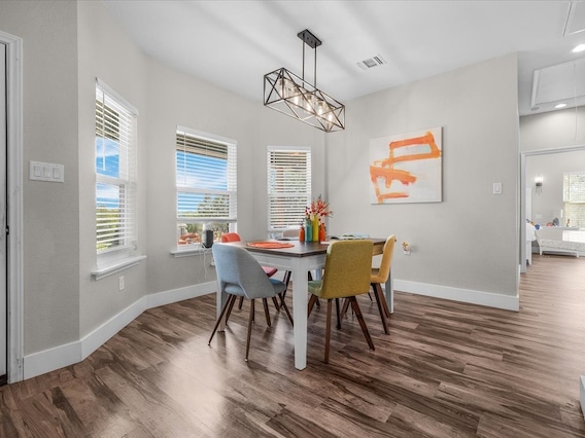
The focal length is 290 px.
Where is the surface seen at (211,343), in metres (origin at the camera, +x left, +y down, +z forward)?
(0.67, 1.03, 2.42)

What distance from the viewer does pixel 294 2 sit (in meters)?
2.46

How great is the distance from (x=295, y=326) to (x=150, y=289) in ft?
6.98

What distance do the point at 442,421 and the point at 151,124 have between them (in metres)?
3.72

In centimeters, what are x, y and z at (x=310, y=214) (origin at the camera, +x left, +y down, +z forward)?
(-18, -5, 291)

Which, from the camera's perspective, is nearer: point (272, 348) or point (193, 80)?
point (272, 348)

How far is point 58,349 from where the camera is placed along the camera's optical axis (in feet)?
6.79

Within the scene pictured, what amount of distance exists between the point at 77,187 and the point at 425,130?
3.89 m

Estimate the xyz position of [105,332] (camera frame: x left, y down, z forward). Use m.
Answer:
(1.57, 0.95, 2.47)

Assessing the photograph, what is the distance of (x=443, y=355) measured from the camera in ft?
7.17

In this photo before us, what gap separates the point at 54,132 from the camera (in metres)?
2.06

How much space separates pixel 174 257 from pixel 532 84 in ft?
17.7

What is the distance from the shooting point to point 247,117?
4460 mm

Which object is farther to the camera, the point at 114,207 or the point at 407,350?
the point at 114,207

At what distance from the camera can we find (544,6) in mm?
2486

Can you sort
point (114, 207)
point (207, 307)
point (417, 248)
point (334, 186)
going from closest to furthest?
point (114, 207)
point (207, 307)
point (417, 248)
point (334, 186)

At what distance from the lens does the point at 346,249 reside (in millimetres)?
2131

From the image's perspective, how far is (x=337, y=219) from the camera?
4746 mm

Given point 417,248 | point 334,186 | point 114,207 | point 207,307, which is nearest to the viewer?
point 114,207

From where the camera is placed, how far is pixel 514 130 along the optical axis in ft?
10.8

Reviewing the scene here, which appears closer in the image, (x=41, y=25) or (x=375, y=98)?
(x=41, y=25)

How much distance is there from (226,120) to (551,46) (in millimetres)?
3880

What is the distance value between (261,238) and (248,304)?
130 centimetres
